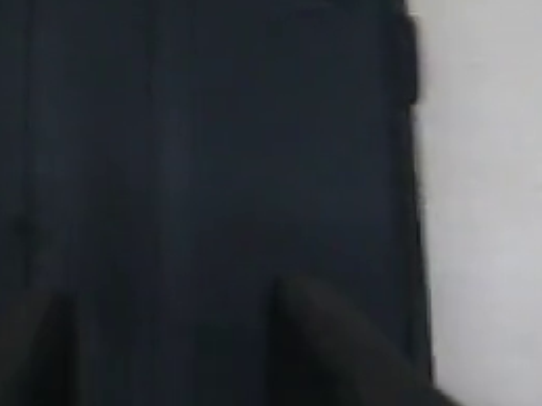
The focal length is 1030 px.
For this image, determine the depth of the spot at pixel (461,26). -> 14.0 in
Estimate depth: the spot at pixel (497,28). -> 14.0 in
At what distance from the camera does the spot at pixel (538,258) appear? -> 13.7 in
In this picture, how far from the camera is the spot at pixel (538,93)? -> 13.9 in
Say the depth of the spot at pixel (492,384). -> 13.6 in
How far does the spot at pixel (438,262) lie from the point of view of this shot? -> 13.7 in
